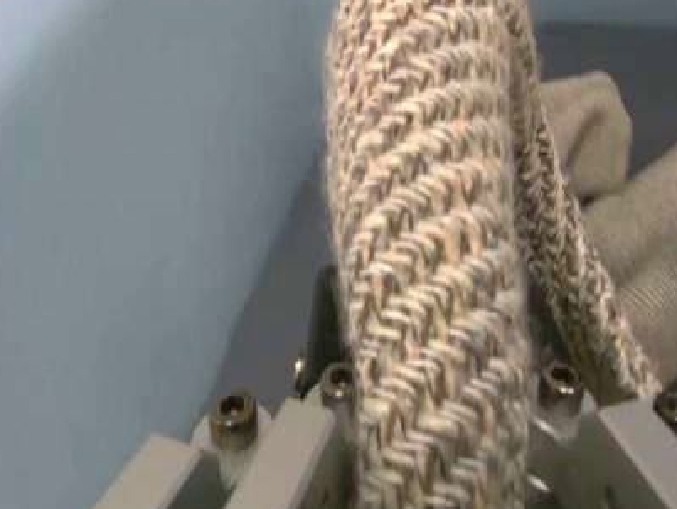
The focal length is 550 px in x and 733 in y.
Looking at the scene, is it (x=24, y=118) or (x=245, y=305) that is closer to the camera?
(x=24, y=118)

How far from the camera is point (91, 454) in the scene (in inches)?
23.01

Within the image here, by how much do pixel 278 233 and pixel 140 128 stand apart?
23.8 centimetres

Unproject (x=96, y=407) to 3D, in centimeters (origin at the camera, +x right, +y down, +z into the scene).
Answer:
(-25.6, 12.2, 58.8)

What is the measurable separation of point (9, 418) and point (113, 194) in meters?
0.190

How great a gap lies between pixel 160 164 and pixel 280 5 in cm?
26.4

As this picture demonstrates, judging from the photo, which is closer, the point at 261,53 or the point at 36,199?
the point at 36,199

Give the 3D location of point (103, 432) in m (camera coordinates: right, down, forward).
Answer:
(-0.252, 0.144, 0.594)

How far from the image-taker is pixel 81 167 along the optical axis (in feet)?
1.839

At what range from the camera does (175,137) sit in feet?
2.131

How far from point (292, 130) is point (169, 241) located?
0.243 meters

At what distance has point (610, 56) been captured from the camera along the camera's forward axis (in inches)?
26.12

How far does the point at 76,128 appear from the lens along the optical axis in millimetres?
554

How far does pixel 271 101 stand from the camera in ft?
2.549

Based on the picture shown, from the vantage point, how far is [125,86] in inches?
23.31

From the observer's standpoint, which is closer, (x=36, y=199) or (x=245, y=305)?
(x=36, y=199)

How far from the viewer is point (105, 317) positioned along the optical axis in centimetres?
58.9

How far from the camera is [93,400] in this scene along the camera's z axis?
58.4 centimetres

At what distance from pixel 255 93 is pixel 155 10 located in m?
0.164

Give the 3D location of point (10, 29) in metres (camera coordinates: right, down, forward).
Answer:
(-0.312, -0.161, 0.533)

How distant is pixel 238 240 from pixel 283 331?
11.6 cm
